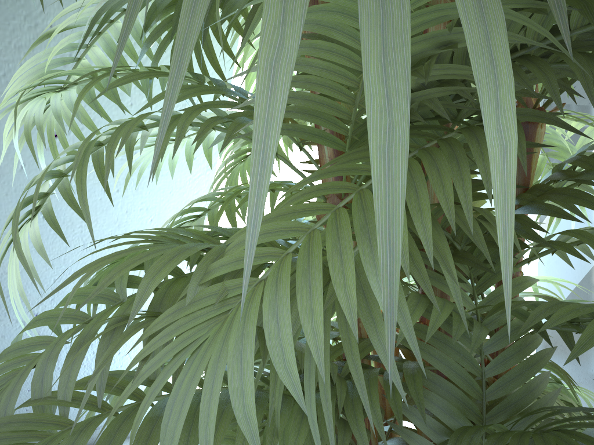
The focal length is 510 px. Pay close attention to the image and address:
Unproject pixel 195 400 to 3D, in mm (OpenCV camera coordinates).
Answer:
(-72, 127, 366)

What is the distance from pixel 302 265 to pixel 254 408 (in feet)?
0.27

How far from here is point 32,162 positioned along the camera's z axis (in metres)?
1.25

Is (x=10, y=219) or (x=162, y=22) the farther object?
(x=162, y=22)

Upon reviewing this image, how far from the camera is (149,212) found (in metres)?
1.47

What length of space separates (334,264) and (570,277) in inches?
65.3

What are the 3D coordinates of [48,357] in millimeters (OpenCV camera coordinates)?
(-176, 96, 364)

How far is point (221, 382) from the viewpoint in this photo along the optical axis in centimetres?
26

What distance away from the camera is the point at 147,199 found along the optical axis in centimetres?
144

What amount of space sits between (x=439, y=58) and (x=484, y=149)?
0.07m

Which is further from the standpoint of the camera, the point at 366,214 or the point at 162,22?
the point at 162,22

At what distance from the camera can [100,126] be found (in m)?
1.25

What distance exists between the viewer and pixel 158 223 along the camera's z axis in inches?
59.5

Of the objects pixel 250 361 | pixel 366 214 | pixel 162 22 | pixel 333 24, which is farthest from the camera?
pixel 162 22

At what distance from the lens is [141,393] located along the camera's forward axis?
367mm

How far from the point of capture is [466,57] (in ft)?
1.22

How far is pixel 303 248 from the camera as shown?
31 cm

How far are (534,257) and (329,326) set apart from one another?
0.84ft

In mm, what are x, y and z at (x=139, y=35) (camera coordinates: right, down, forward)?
(-204, -242, 667)

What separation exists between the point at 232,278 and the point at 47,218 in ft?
0.92

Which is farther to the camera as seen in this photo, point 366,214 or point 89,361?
point 89,361

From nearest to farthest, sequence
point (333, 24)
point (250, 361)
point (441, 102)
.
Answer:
point (250, 361), point (333, 24), point (441, 102)

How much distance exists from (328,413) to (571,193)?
0.27 m
